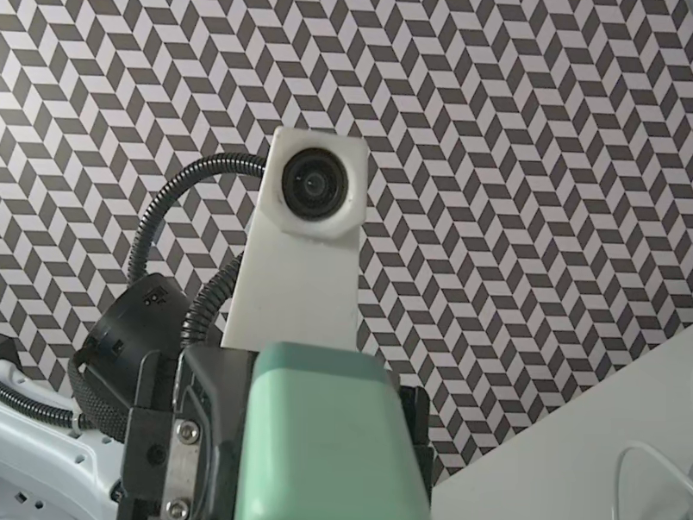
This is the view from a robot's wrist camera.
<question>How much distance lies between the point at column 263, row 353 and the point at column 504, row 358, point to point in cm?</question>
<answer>69.4cm</answer>
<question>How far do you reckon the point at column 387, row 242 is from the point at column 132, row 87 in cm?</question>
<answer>Roughly 33.8cm.</answer>
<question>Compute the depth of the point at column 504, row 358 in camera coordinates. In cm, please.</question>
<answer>Depth: 76.3cm.</answer>
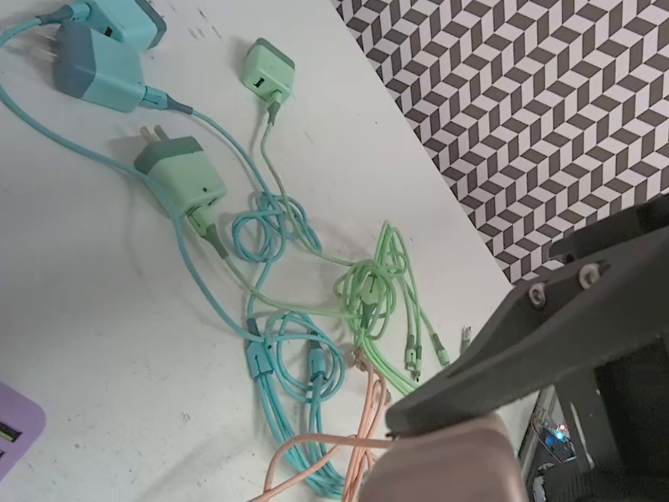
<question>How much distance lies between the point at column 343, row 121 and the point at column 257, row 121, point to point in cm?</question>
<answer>13.4cm</answer>
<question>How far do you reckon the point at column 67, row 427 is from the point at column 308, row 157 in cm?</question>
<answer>Roughly 32.4cm.</answer>
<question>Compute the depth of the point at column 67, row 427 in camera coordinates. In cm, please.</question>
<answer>Depth: 30.2cm.</answer>
